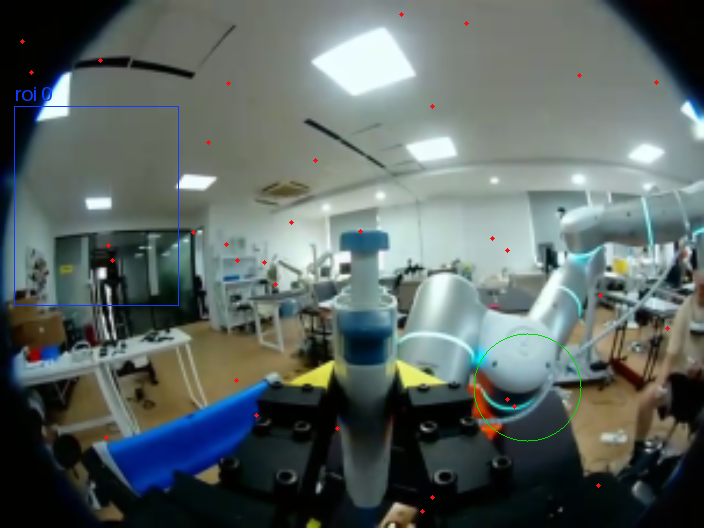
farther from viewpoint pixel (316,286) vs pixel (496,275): Pixel (496,275).
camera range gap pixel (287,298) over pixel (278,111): 1.45 metres.
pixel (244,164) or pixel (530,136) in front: Pixel (530,136).
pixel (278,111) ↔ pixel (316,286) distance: 1.80 metres.
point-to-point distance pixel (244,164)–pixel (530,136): 3.80 metres.
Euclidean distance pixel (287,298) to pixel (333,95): 2.58 metres.
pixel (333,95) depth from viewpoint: 1.57 metres.
